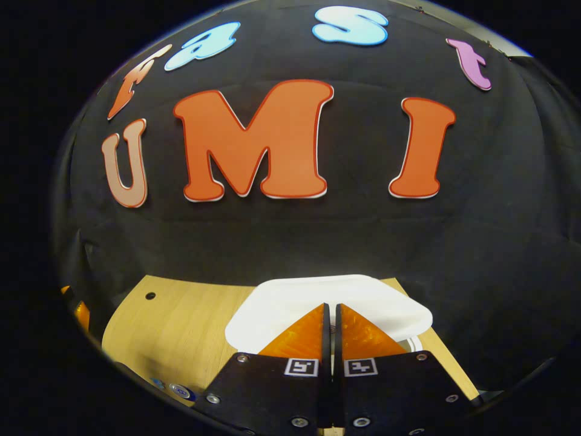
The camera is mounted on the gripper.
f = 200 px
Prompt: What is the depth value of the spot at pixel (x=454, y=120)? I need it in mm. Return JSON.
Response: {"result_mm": 305}

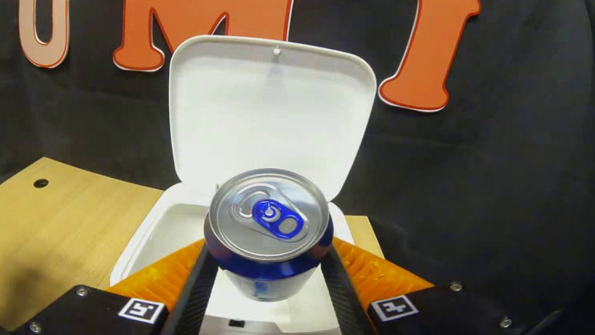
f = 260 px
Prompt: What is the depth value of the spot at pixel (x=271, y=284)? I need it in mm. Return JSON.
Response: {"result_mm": 107}

